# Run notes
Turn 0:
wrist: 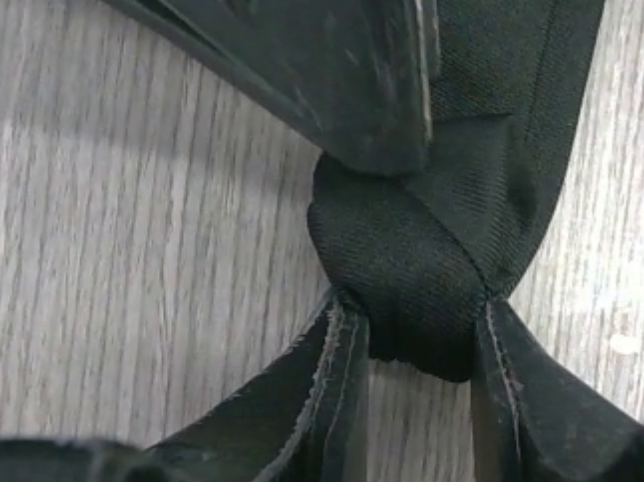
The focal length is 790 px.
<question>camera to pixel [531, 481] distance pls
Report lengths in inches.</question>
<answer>About 2.8in</answer>
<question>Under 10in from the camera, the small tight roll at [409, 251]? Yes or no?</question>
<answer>Yes</answer>
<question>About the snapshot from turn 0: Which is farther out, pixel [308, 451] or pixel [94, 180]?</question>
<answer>Pixel [94, 180]</answer>
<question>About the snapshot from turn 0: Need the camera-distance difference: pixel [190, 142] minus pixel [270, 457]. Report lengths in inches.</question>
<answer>About 3.4in</answer>
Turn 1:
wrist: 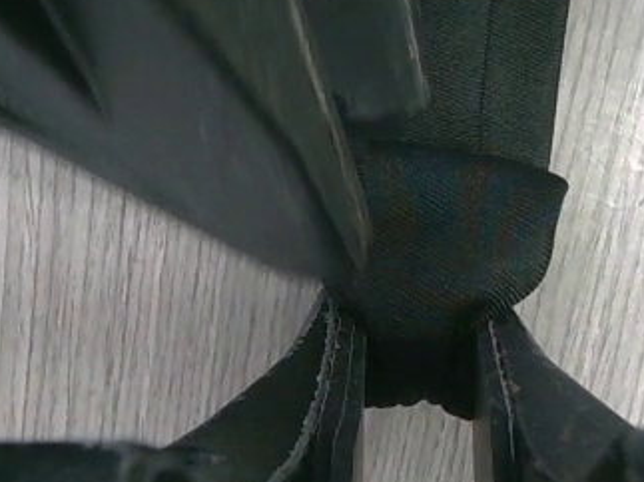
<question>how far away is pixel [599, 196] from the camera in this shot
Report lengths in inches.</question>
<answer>About 5.7in</answer>
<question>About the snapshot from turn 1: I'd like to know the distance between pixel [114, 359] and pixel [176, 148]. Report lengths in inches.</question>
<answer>About 3.9in</answer>
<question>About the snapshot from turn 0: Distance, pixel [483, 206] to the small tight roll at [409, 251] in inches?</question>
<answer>About 0.6in</answer>
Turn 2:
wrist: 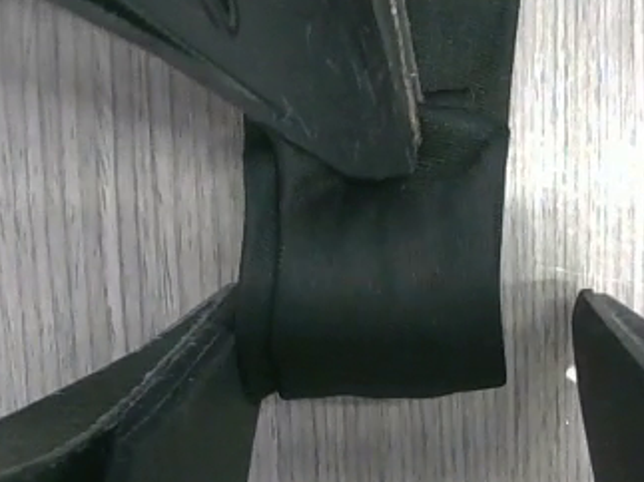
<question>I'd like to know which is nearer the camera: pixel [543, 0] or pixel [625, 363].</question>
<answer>Pixel [625, 363]</answer>
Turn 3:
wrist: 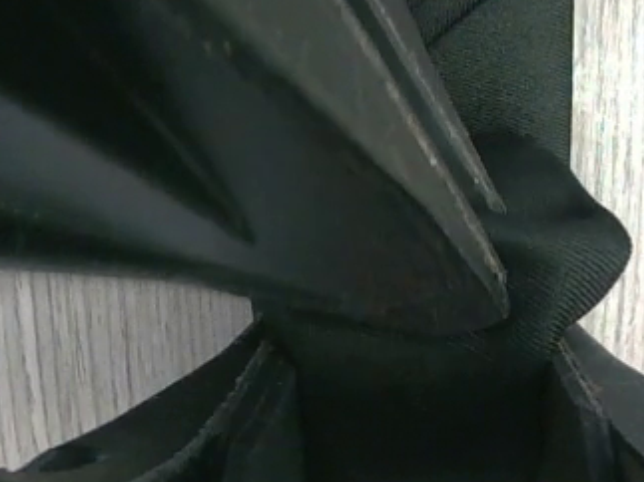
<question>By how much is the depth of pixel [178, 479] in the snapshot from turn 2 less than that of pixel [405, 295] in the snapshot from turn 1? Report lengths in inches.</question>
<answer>0.8in</answer>
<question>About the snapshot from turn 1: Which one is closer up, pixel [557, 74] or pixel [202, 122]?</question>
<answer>Pixel [202, 122]</answer>
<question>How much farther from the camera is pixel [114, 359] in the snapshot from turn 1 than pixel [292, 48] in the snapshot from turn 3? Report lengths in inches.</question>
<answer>4.2in</answer>
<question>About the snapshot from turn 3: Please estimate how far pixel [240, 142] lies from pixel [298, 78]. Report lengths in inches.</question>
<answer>About 0.4in</answer>
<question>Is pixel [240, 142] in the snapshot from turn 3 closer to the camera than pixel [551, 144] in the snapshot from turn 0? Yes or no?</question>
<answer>Yes</answer>
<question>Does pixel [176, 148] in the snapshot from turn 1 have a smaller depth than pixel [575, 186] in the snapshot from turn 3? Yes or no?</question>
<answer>Yes</answer>
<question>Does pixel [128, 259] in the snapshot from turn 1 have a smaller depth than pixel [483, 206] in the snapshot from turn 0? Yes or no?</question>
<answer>No</answer>
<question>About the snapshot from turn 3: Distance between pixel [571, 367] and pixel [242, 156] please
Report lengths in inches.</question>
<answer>About 2.1in</answer>
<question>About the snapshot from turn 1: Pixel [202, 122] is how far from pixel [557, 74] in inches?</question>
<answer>About 3.3in</answer>
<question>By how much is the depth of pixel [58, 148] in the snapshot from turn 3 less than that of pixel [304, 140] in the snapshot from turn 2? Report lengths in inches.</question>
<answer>2.0in</answer>
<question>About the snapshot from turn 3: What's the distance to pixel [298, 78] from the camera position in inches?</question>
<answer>About 2.7in</answer>
